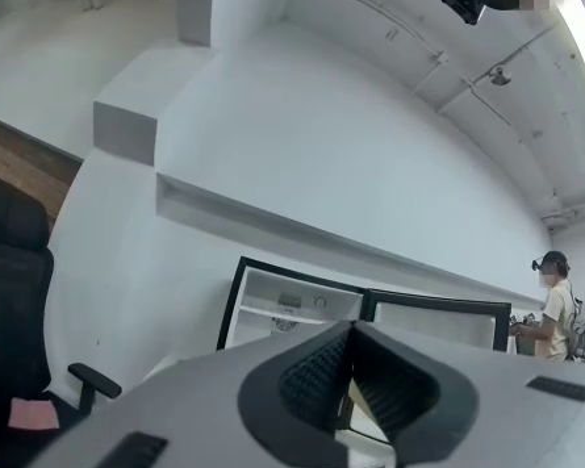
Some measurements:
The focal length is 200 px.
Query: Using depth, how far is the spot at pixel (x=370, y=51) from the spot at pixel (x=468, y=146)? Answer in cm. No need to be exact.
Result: 143 cm
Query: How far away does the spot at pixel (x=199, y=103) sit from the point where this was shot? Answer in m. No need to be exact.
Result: 0.92 m
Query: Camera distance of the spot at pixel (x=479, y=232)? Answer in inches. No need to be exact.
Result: 49 in
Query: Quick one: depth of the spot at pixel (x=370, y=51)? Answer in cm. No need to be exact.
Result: 123 cm
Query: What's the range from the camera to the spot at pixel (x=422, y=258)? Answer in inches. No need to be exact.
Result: 41 in
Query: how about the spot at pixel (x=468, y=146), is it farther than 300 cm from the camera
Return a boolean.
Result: False
